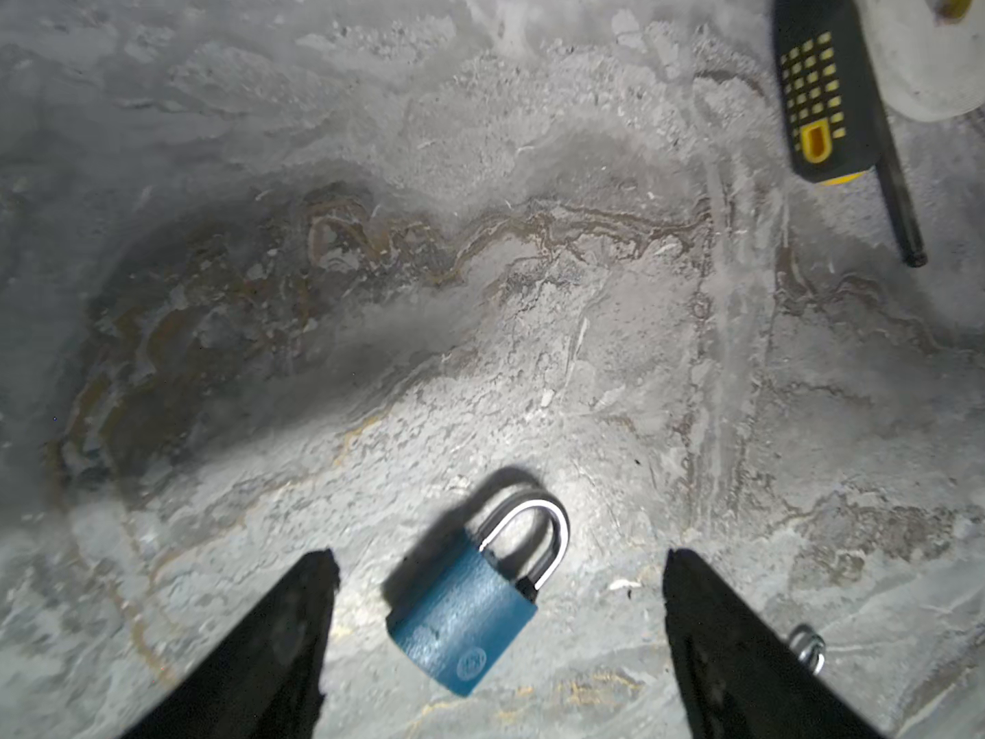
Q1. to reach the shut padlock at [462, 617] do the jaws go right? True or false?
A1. False

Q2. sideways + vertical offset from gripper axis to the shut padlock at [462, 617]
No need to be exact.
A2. It's 1 cm left and 5 cm down in the gripper's frame.

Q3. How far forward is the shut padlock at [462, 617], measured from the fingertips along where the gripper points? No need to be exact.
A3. 3 cm from the fingertips.

